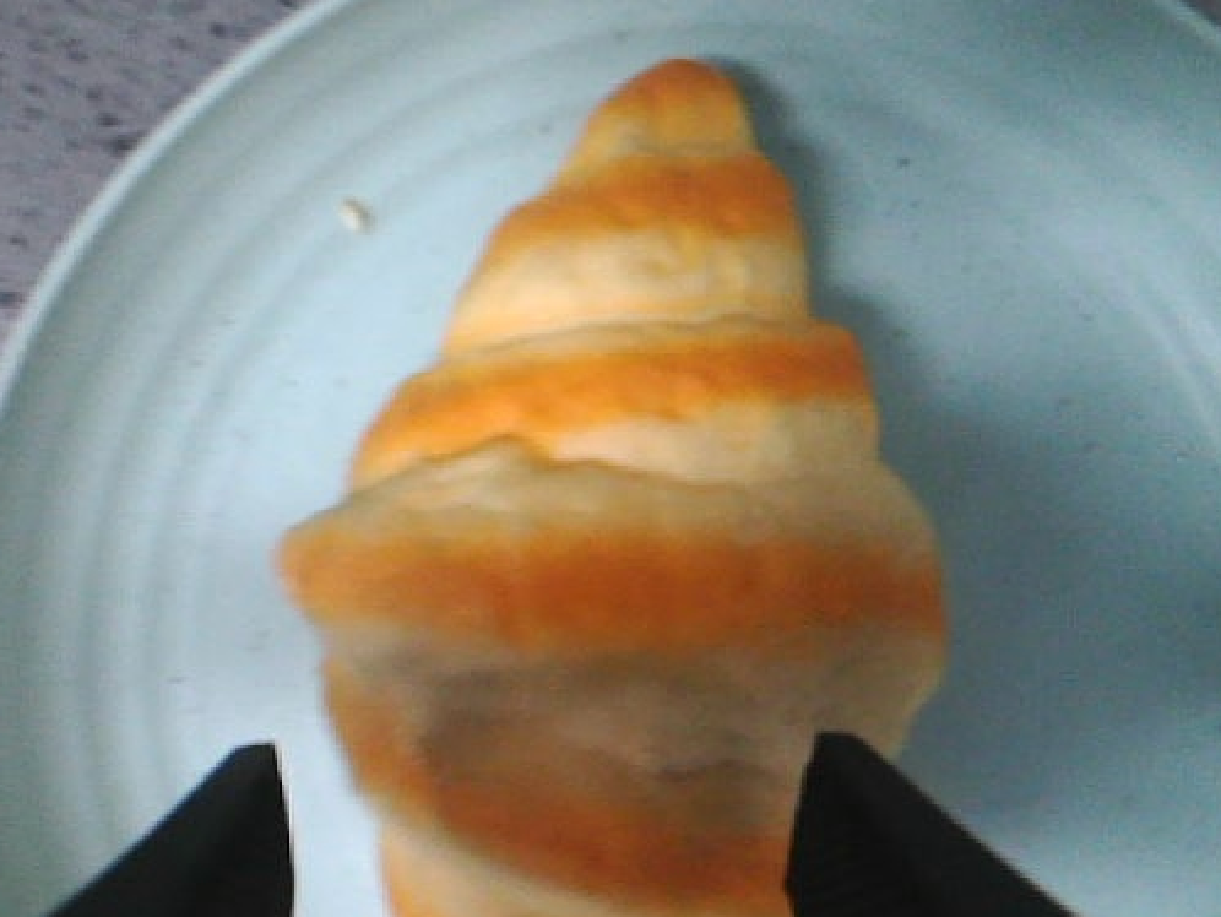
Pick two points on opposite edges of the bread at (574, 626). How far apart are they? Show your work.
Real size ~ 7.7 cm
Opposite edges: (330, 707), (922, 513)
Size in the image = sqrt((922 - 330)**2 + (707 - 513)**2) = 623 px
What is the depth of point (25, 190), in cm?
18.2
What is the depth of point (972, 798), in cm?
17.7
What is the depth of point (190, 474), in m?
0.17
